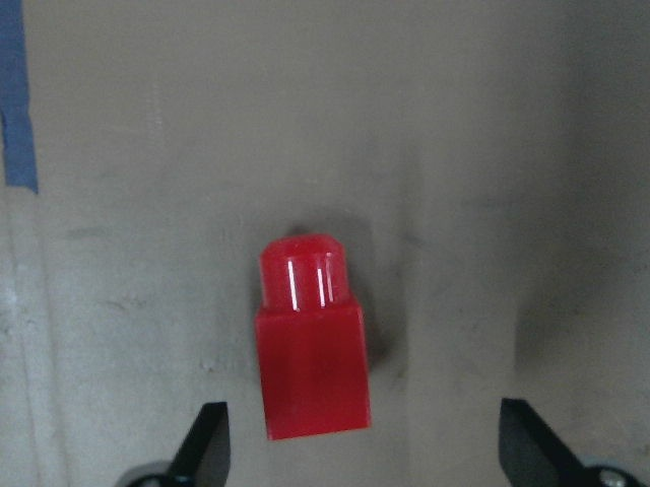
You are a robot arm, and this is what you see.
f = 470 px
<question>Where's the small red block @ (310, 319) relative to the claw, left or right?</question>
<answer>left</answer>
